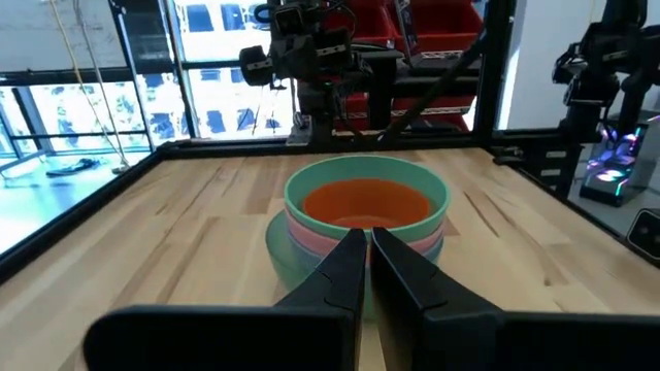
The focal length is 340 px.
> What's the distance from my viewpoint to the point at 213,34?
2.93 meters
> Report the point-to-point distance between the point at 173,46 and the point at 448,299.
3.41 meters
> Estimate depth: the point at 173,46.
2.90 meters
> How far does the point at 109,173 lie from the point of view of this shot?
2.87 meters
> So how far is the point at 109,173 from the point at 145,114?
0.63 meters
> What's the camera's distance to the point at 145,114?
3.08 meters
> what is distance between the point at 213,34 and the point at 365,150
2.74 meters
